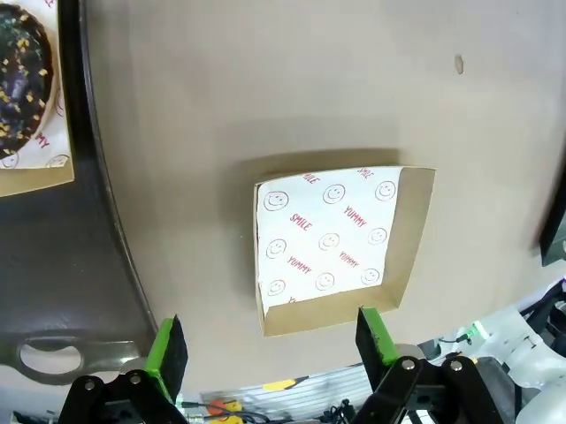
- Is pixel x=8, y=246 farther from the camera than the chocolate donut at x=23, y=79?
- Yes.
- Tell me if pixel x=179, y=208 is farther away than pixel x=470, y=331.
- No.
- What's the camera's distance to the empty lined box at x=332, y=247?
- About 26.4 cm.
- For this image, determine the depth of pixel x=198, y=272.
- About 24.9 cm.
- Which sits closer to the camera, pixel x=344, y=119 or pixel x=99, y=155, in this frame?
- Pixel x=99, y=155.
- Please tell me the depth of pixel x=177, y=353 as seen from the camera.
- About 11.9 cm.
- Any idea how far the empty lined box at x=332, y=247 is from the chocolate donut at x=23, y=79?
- About 24.8 cm.
